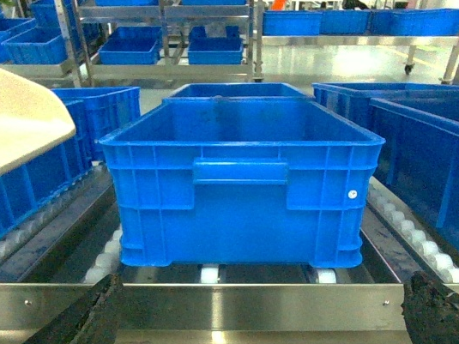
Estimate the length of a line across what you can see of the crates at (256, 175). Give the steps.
Actual size ≈ 29.7 cm
Opposite edges: (110, 174), (369, 177)
Size in the image = √((369 - 110)² + (177 - 174)²) = 259 px
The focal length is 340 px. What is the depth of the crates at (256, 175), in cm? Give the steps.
Distance from the camera = focal length · actual size / size in the image = 340 · 29.7 / 259 = 39.0 cm
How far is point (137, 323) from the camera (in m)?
0.394
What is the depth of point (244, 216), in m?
0.415
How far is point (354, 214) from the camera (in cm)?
41.5
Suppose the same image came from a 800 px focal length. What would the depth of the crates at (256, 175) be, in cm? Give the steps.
Distance from the camera = focal length · actual size / size in the image = 800 · 29.7 / 259 = 91.7 cm
